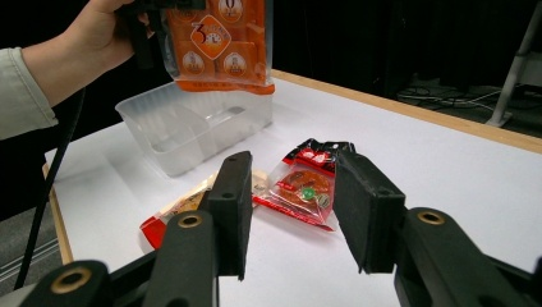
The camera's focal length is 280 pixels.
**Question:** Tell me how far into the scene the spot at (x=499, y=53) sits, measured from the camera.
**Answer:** I'd say 1.726 m.

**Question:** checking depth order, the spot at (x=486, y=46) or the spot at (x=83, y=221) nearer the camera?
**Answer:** The spot at (x=83, y=221) is closer to the camera.

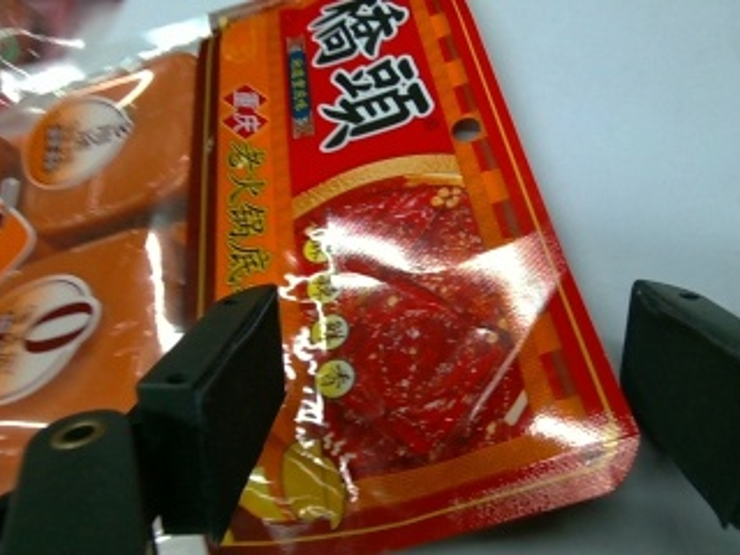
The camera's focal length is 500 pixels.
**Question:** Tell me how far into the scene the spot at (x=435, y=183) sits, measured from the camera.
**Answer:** I'd say 0.128 m.

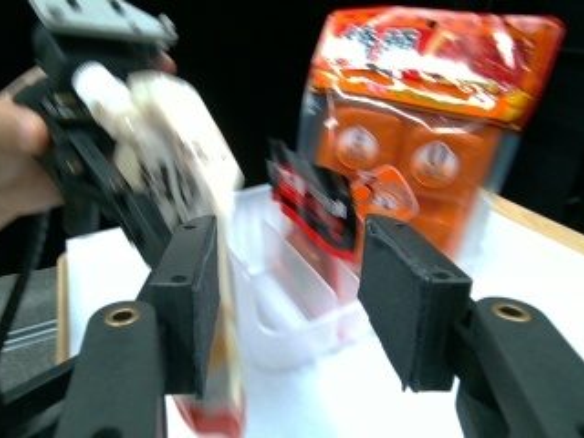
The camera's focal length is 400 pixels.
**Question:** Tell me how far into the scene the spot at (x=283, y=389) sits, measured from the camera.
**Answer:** I'd say 0.295 m.

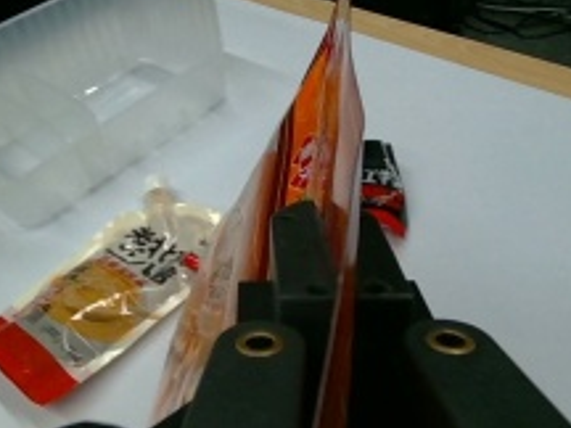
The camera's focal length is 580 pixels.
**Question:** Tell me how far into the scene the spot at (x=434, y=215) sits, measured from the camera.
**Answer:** I'd say 0.385 m.

